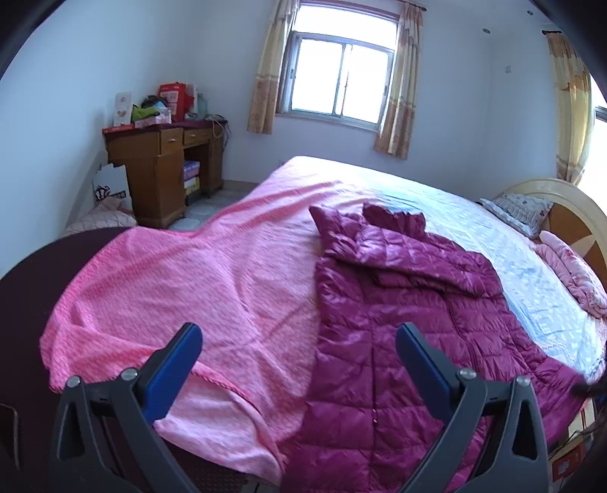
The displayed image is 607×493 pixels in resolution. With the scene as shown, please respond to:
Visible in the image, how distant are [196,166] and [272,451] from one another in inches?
80.60

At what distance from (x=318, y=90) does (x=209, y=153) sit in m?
1.23

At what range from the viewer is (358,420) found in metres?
0.17

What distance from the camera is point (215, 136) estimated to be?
1.84 meters

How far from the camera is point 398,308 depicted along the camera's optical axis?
27.7cm

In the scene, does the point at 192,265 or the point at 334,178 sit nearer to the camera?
the point at 192,265

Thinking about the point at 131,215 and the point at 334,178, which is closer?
the point at 334,178

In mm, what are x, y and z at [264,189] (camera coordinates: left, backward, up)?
(96, -669, 204)

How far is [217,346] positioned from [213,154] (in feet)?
7.04

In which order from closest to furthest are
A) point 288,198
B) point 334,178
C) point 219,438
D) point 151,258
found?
point 219,438, point 151,258, point 288,198, point 334,178

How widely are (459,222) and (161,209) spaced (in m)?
1.70

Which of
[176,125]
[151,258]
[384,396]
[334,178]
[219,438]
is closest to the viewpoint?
[219,438]

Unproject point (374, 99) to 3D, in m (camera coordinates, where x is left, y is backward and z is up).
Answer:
(-0.774, -1.814, 1.561)

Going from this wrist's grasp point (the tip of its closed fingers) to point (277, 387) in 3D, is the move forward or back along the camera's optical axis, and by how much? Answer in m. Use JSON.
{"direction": "forward", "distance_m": 0.062}

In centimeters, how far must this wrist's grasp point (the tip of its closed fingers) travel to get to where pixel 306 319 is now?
14.0

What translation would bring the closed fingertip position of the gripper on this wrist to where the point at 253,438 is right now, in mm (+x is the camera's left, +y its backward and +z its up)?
(32, -3, -101)

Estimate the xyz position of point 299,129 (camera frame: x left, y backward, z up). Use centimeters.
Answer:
(-3.4, -197.1, 122.0)

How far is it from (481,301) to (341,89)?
7.462 ft

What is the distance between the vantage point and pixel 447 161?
73.79 inches

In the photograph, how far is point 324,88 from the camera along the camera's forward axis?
1.83m

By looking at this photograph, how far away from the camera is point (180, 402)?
141 millimetres

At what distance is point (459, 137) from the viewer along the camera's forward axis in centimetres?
171.3

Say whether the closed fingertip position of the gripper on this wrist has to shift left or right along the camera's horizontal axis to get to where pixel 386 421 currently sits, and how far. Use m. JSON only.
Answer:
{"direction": "right", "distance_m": 0.086}

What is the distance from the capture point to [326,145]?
202.9 centimetres

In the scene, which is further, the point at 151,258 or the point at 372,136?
the point at 372,136

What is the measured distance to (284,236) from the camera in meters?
0.41

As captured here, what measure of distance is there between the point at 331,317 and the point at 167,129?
153.8cm
